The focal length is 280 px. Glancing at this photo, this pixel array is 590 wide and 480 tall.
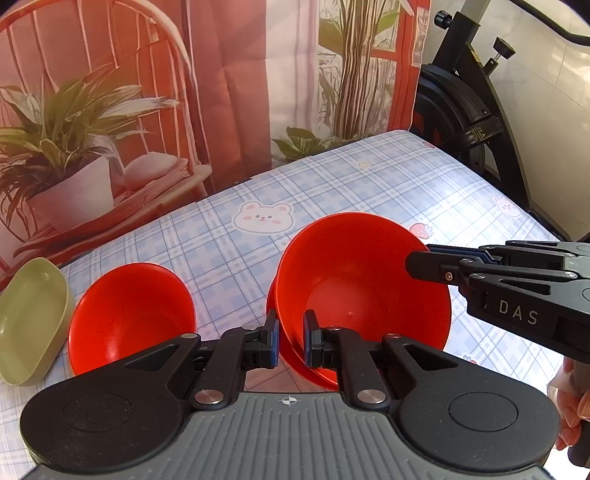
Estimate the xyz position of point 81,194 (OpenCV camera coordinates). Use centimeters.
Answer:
(-29.8, -7.8, 30.8)

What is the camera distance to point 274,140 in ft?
1.52

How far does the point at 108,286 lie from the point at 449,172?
1.472 feet

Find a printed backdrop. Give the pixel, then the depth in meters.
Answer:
(184, 92), 0.313 meters

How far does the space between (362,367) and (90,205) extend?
41.6cm

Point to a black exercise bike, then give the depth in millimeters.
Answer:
[465,111], 521 millimeters

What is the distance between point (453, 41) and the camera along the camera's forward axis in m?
0.44

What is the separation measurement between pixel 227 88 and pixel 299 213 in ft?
0.73

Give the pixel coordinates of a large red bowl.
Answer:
(363,281)

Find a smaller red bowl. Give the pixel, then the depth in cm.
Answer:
[129,314], 21.0 cm

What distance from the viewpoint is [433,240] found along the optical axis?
0.28 m

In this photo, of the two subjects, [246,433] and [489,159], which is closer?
[246,433]

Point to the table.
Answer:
[369,185]

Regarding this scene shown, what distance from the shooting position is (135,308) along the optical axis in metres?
0.21

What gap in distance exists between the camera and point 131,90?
0.26 metres

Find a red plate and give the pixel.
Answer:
(313, 373)

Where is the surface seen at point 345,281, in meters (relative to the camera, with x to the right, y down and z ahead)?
(0.041, 0.023, 0.198)

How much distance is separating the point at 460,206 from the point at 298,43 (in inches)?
13.17

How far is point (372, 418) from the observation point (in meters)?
0.05

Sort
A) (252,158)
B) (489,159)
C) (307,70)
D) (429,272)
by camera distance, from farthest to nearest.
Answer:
(489,159) → (252,158) → (307,70) → (429,272)

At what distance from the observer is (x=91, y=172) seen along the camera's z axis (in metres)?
0.30

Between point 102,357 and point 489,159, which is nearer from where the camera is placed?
point 102,357

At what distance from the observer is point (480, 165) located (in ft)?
1.88
